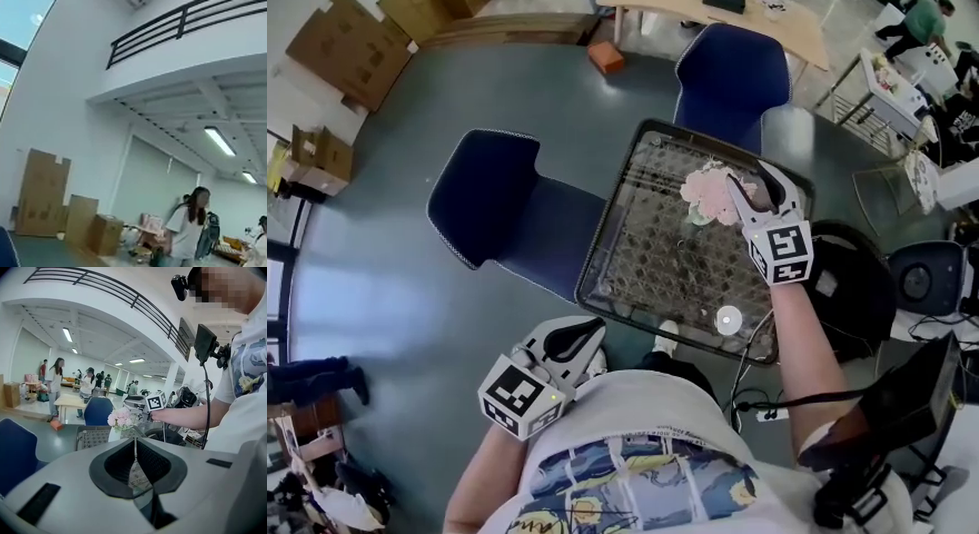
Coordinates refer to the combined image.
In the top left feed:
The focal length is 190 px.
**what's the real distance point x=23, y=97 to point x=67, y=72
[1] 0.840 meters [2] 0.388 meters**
1

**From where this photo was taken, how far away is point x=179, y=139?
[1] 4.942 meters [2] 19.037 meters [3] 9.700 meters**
1

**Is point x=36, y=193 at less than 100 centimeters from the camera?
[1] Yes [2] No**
2

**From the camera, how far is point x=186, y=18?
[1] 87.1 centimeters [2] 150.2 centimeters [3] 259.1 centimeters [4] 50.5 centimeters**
3

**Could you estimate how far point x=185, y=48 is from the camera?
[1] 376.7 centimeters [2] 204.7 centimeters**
2

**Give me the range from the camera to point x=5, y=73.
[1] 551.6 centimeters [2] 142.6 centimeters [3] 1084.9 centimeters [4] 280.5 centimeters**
4

